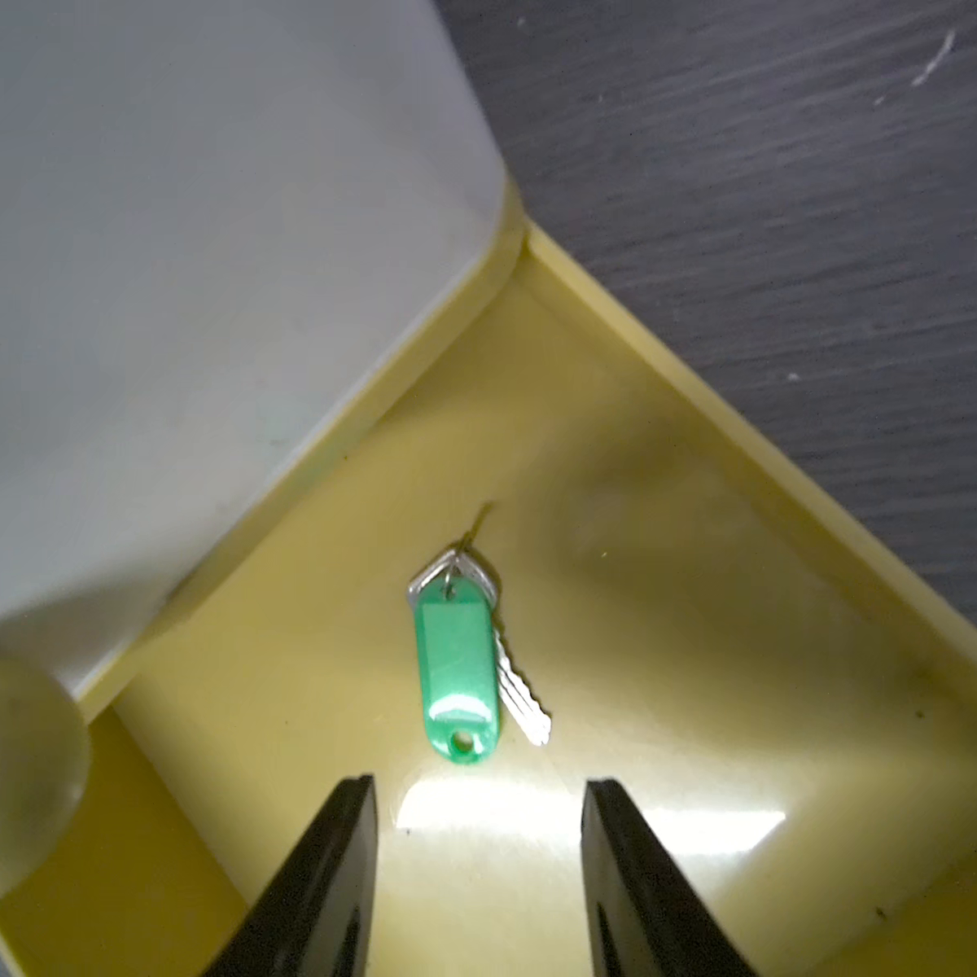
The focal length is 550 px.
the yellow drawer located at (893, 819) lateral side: right
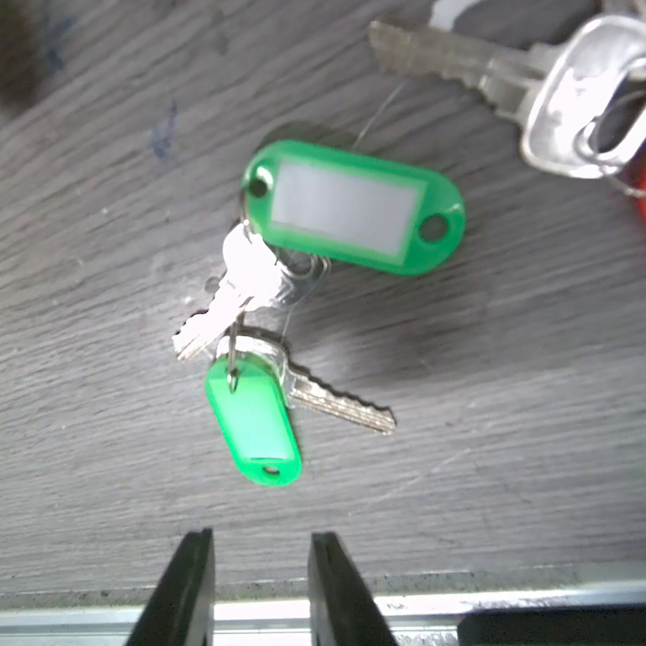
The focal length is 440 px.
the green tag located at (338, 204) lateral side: right
